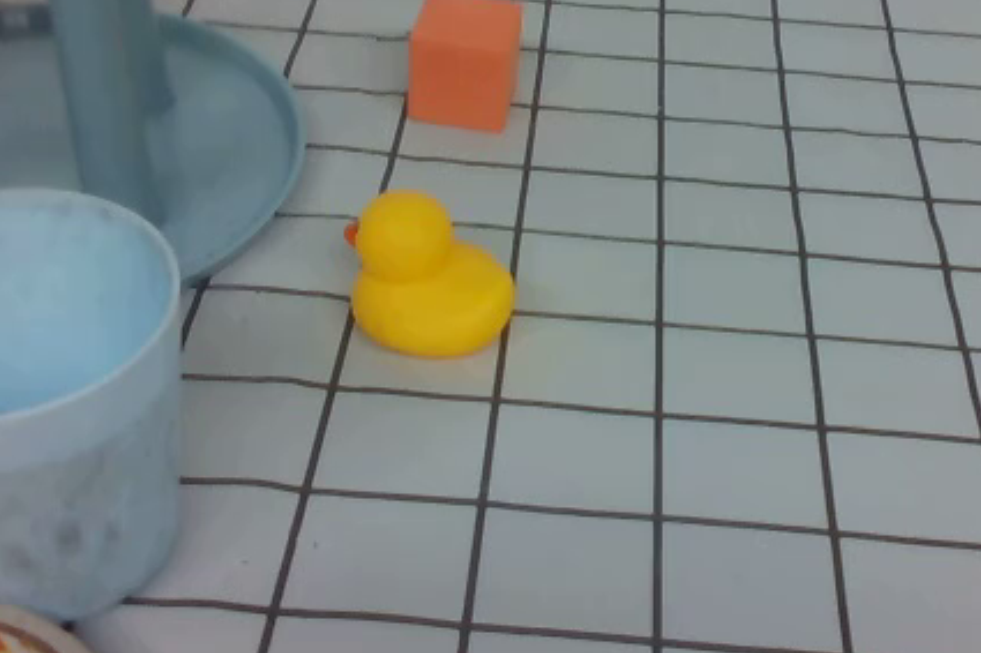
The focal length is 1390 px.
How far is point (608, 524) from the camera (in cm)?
35.2
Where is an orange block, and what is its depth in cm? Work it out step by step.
Pixel: (469, 35)
Edge pixels: (411, 52), (516, 68)
Size in pixels = √((516 − 411)² + (68 − 52)²) = 106 px
Physical size ≈ 3.4 cm
Depth = focal length × physical size ÷ size in pixels = 1390 × 3.4 ÷ 106 = 44.6 cm
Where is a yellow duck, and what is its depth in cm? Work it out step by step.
Pixel: (432, 296)
Edge pixels: (355, 221), (481, 347)
Size in pixels = √((481 − 355)² + (347 − 221)²) = 178 px
Physical size ≈ 4.9 cm
Depth = focal length × physical size ÷ size in pixels = 1390 × 4.9 ÷ 178 = 38.3 cm
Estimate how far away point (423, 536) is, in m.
0.34
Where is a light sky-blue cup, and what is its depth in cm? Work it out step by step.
Pixel: (12, 317)
Edge pixels: (12, 190), (12, 601)
Size in pixels = 601 − 190 = 411 px
Physical size ≈ 9.4 cm
Depth = focal length × physical size ÷ size in pixels = 1390 × 9.4 ÷ 411 = 31.8 cm
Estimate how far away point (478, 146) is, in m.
0.46
